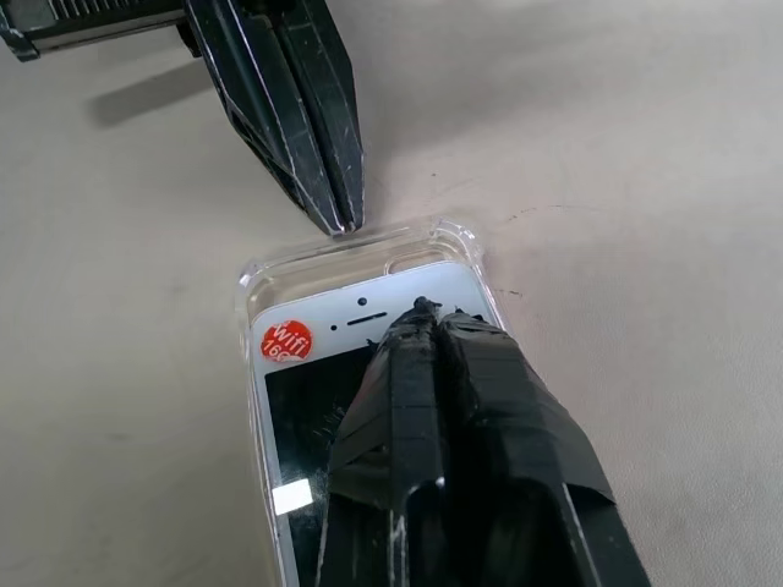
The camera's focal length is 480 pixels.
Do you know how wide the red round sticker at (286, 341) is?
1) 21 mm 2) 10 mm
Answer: 2
